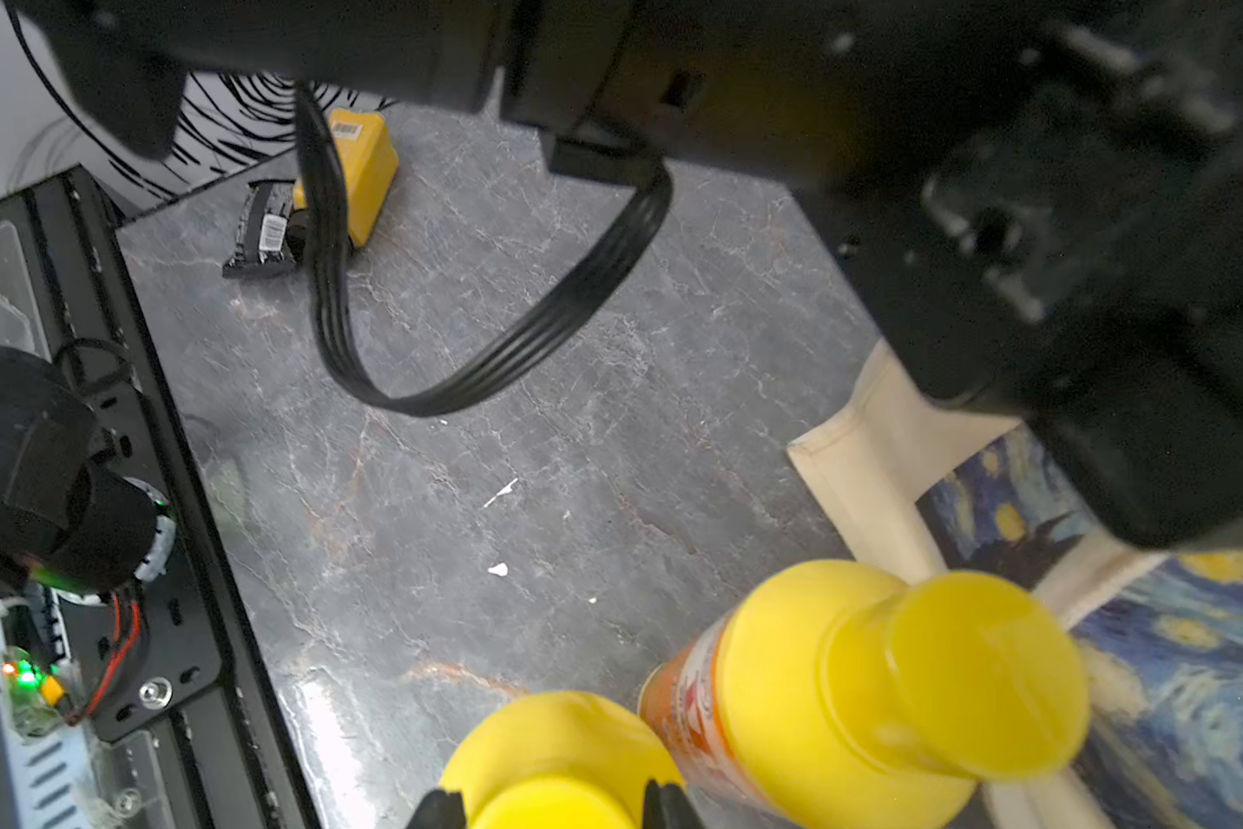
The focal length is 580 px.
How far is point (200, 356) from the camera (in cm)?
39.8
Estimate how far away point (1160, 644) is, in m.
0.17
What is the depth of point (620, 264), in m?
0.10
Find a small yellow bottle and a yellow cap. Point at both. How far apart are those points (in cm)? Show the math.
Small yellow bottle: pixel (865, 693), depth ≈ 9.2 cm
Yellow cap: pixel (981, 656), depth ≈ 8.3 cm
Gap in the image plane ≈ 1.4 cm
Depth gap = 9.2 - 8.3 = 0.9 cm
Distance = √(gap in the image plane² + depth gap²) = √(1.4² + 0.9²) = 1.7 cm
